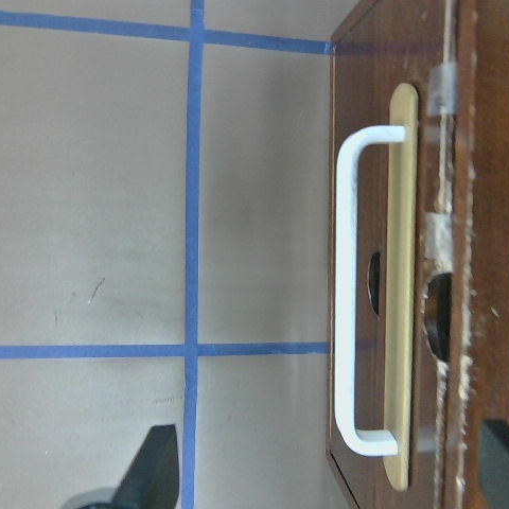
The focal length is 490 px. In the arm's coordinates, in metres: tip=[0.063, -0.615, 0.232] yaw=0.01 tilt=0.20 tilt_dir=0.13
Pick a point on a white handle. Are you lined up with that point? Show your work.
White handle: at (366, 442)
Spot straight below the gripper: (245, 302)
Error right in the image ≈ 0.043 m
Error up in the image ≈ -0.046 m
Image right, in the arm's axes = (cos(yaw), sin(yaw)) = (cos(0.01), sin(0.01)) = (1.000, 0.010)
Image up, in the arm's axes = (-sin(yaw), cos(yaw)) = (-0.010, 1.000)
Move = error right × image right + error up × image up = 0.043 × (1.000, 0.010) + (-0.046) × (-0.010, 1.000) = (0.043, -0.046) m
Goal = tip + move = (0.063, -0.615) + (0.043, -0.046) = (0.106, -0.661) m
Length of the move = √(0.043² + (-0.046)²) = 0.063 m
Lined up (within 0.02 m)? 0.063 ≥ 0.02, so no
